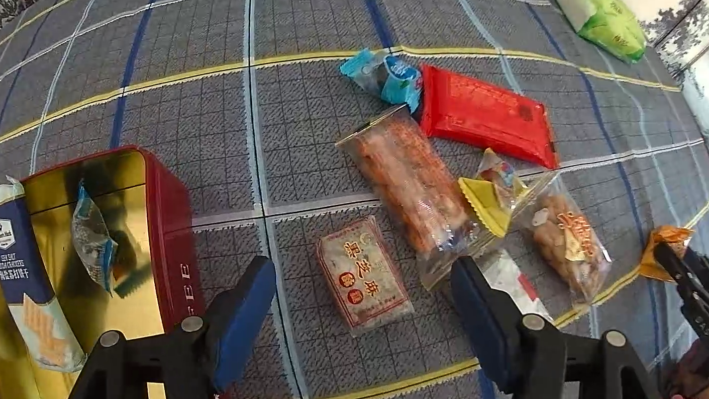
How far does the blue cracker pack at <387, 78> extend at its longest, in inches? 2.0
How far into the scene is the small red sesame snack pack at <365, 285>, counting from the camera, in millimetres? 138
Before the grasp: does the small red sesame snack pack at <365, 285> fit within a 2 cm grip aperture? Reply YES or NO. NO
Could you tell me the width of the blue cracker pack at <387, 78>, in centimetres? 2.9
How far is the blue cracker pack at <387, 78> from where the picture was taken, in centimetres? 18.3
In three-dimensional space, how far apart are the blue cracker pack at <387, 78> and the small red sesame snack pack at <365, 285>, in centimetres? 12.1
